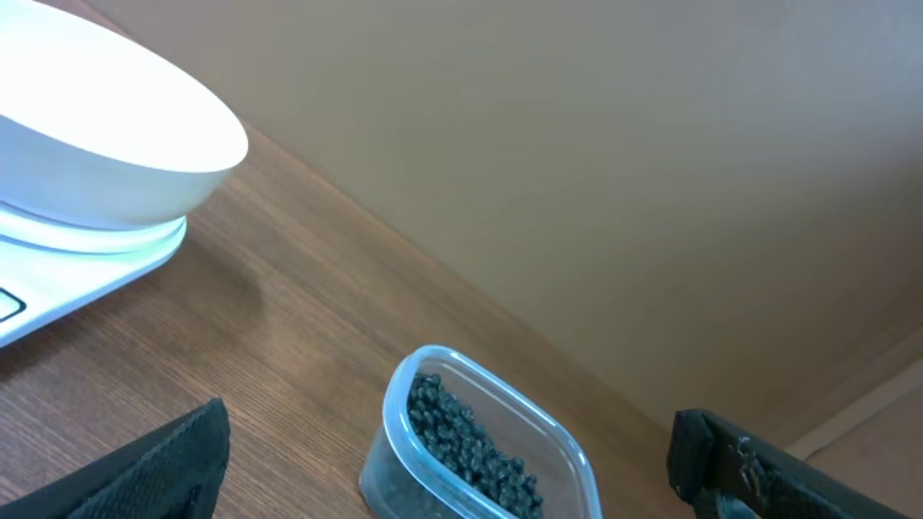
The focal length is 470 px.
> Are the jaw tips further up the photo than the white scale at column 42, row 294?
no
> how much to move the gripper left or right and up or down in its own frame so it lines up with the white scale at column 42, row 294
left: 21.4 cm; down: 4.5 cm
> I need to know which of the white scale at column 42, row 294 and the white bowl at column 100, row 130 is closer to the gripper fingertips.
white scale
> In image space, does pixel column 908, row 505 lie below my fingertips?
yes
